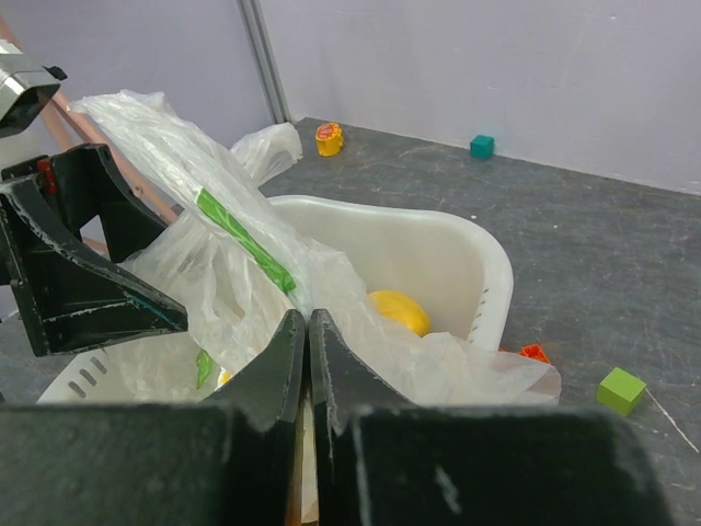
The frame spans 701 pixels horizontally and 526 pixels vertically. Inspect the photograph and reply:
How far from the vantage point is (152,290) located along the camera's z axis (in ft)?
0.844

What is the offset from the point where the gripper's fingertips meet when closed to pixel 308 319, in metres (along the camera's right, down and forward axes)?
(0.001, -0.002, -0.015)

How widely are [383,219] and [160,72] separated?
57.5cm

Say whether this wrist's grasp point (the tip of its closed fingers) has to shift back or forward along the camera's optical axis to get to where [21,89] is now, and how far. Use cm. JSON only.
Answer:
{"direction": "forward", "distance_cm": 7.7}

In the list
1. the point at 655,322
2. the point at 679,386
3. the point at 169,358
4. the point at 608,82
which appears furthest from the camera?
the point at 608,82

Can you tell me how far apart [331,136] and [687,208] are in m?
0.510

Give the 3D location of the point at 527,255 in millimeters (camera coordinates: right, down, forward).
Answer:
(203, -8, 563)

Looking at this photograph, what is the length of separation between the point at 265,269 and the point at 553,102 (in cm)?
60.9

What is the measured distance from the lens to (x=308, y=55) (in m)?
0.862

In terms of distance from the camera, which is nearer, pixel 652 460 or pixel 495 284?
pixel 495 284

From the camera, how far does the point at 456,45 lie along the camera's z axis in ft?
2.207

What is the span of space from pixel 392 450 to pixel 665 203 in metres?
0.676

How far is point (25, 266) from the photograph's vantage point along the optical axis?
232 millimetres

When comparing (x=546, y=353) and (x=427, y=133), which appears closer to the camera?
(x=546, y=353)

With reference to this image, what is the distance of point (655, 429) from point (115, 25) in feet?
2.789

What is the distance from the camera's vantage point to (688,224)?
558mm

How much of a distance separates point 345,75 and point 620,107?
437mm

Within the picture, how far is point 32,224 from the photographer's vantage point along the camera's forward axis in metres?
0.222

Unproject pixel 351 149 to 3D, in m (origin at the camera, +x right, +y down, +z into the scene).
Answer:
(-0.001, -0.197, 0.828)

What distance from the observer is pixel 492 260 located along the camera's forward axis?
356mm

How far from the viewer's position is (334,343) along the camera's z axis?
0.110 meters

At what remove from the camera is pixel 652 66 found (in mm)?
544

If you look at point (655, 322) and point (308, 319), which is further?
point (655, 322)

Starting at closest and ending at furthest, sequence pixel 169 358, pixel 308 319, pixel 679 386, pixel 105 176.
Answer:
pixel 308 319, pixel 169 358, pixel 105 176, pixel 679 386

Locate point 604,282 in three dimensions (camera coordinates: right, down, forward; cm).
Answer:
(26.4, 2.0, 51.5)

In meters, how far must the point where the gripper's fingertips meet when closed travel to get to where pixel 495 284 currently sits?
0.221

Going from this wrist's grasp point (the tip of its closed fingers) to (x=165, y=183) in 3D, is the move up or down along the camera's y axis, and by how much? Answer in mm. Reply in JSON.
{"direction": "up", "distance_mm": 44}
